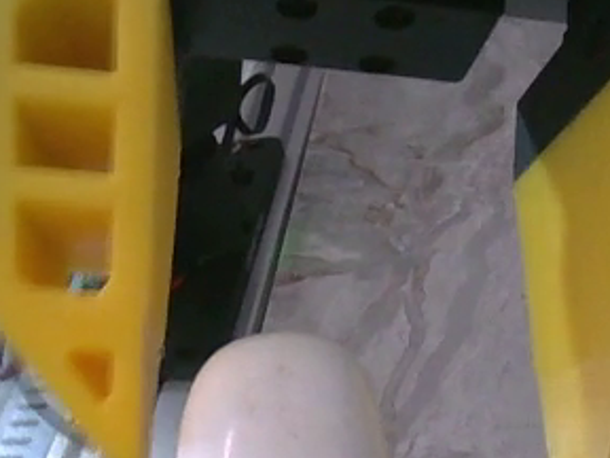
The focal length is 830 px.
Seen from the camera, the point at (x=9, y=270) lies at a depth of 9.8 centimeters.
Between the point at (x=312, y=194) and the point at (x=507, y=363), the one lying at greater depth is the point at (x=312, y=194).
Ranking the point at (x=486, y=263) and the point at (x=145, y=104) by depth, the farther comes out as the point at (x=486, y=263).
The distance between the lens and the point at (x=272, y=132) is 57.3 centimeters.
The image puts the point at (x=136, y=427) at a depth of 10.1 centimeters.
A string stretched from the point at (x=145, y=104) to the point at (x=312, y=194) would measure 41.1 centimeters.
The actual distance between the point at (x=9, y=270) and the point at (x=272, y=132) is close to 48.1 centimeters.
